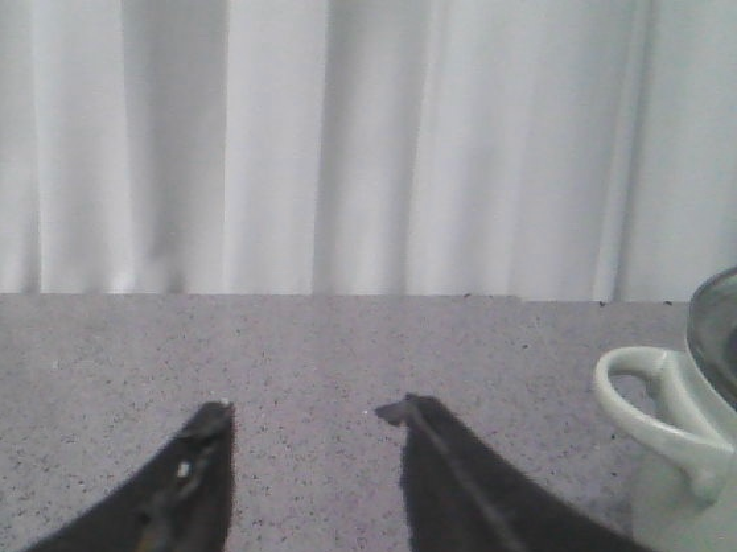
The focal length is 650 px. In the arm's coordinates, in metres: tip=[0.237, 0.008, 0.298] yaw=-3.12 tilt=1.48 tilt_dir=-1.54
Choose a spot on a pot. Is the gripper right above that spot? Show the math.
Pot: pixel (686, 487)
Going straight down, the gripper lands: below the image
Error right in the image ~ 0.148 m
Error up in the image ~ 0.109 m
Image right, in the arm's axes = (cos(yaw), sin(yaw)) = (cos(-3.12), sin(-3.12)) = (-1.000, -0.022)
Image up, in the arm's axes = (-sin(yaw), cos(yaw)) = (0.022, -1.000)
Move = error right * image right + error up * image up = 0.148 * (-1.000, -0.022) + 0.109 * (0.022, -1.000) = (-0.146, -0.112) m
Target = tip + move = (0.237, 0.008) + (-0.146, -0.112) = (0.091, -0.104) m
Length of the move = sqrt((-0.146)**2 + (-0.112)**2) = 0.184 m
Lined up (within 0.02 m)? 0.184 >= 0.02, so no
